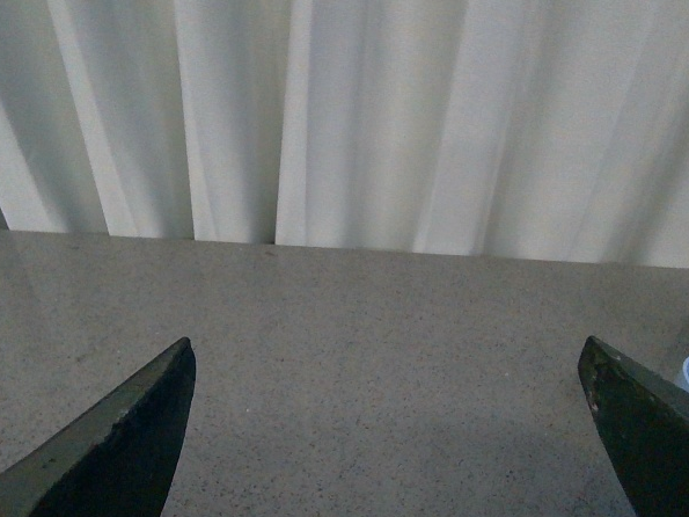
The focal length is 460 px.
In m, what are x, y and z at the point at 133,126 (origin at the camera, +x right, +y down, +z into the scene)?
(-0.276, -0.172, 0.598)

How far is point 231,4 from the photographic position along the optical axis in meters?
0.52

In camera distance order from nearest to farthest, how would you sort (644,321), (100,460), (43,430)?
(100,460) → (43,430) → (644,321)

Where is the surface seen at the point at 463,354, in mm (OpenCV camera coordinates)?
(128, 102, 497)

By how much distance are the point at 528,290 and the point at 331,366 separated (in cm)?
29.7

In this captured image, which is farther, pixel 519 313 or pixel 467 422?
pixel 519 313

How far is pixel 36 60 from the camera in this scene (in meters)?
0.57

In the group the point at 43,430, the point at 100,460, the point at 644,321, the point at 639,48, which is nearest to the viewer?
the point at 100,460

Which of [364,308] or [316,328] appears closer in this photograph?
[316,328]

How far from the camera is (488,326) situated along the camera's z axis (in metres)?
0.54

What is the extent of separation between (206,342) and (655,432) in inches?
18.50

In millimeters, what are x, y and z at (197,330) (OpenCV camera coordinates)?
(-164, 81, 513)

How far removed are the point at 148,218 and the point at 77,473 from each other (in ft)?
2.18

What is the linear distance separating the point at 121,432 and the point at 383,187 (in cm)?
59.1

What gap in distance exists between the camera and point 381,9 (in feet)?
1.71

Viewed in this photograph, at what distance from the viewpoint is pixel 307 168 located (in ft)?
1.96

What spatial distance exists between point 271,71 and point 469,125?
257 millimetres

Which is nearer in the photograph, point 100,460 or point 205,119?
point 100,460

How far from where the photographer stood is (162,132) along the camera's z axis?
62.5 cm

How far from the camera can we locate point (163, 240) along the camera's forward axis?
68.5 cm

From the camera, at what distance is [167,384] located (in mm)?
84

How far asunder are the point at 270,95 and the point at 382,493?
18.78 inches

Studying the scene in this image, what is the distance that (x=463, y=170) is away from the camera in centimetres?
59.7
